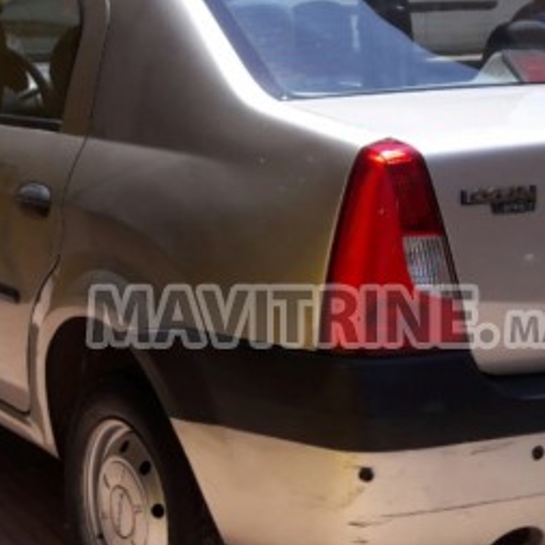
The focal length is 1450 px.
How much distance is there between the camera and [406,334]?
109 inches

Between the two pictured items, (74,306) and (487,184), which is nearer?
(487,184)

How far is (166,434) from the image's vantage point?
10.4ft

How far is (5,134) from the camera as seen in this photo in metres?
3.78

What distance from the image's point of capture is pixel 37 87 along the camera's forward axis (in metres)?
3.75

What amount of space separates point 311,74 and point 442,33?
0.55 m

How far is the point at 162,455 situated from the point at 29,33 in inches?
50.9

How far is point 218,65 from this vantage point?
3123 millimetres

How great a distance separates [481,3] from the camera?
3.85m

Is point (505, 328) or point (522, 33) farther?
point (522, 33)

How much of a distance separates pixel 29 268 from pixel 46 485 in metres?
1.19

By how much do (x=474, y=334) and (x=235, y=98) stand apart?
711 mm

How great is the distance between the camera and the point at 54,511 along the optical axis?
14.3 ft

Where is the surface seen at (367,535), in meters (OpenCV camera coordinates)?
(0.18, 0.51, 2.81)

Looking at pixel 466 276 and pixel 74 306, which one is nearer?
pixel 466 276

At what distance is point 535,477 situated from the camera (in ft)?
9.44

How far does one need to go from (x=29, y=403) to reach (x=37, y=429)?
7cm

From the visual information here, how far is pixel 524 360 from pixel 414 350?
26 centimetres

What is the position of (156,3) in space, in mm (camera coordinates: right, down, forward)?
(-262, -609, 3320)

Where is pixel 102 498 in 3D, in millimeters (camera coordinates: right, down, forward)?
(-409, 544, 3496)

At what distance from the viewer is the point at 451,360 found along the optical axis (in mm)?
2799
